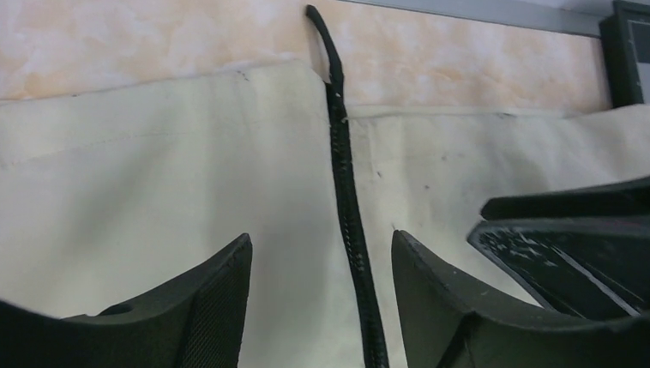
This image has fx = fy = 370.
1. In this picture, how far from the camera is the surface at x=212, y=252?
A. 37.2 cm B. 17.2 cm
B
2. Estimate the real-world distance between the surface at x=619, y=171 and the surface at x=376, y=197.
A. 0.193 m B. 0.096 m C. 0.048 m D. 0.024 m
A
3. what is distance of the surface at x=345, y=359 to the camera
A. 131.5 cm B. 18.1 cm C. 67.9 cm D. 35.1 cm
B
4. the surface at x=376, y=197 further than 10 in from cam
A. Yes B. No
B
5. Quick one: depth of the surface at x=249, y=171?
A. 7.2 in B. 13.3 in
A
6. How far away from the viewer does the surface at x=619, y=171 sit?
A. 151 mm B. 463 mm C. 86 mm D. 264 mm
D
